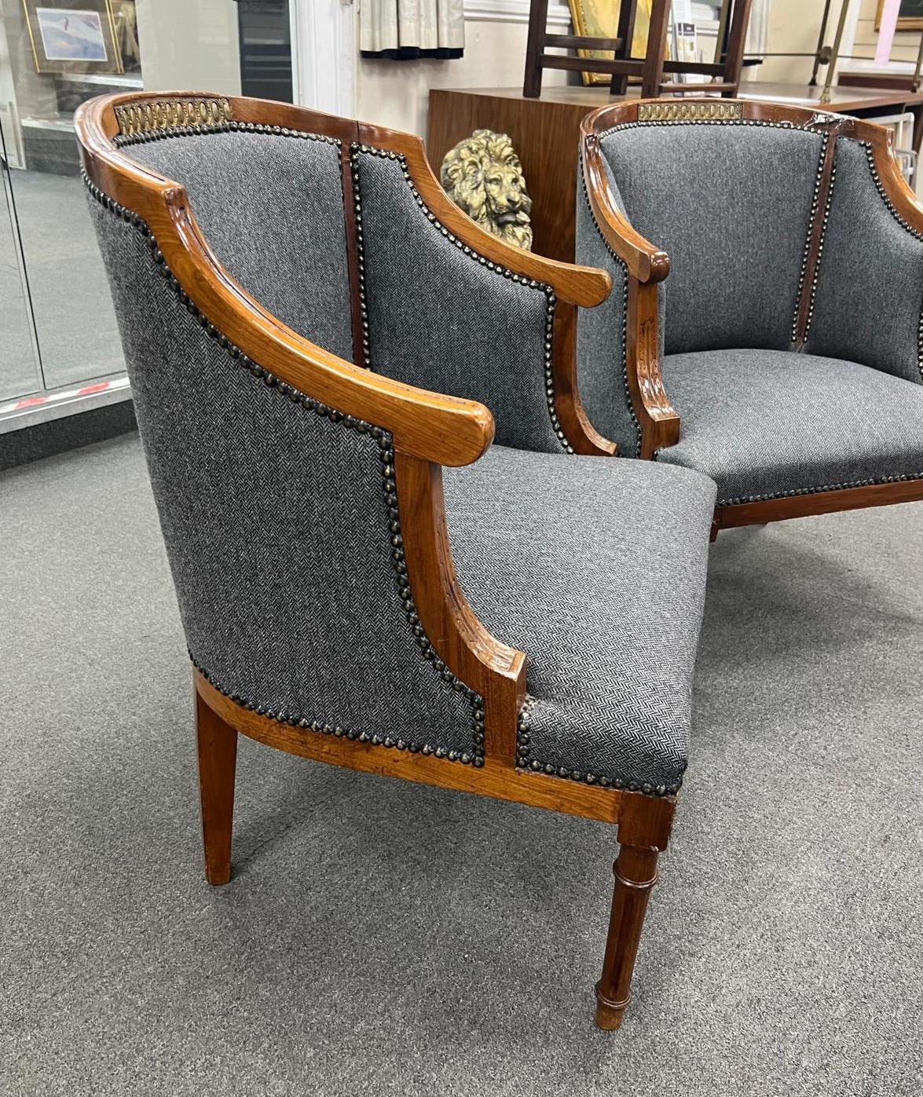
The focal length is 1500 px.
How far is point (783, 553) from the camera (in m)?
2.553
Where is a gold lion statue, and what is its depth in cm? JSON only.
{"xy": [489, 185], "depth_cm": 302.4}
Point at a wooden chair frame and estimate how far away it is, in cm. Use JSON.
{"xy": [413, 474], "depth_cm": 131.6}
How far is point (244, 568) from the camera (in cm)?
143.9
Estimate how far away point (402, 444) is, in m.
1.301
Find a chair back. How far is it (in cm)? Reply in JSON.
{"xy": [254, 429], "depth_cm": 134.7}
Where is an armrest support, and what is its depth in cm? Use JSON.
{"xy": [353, 396], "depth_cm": 129.5}
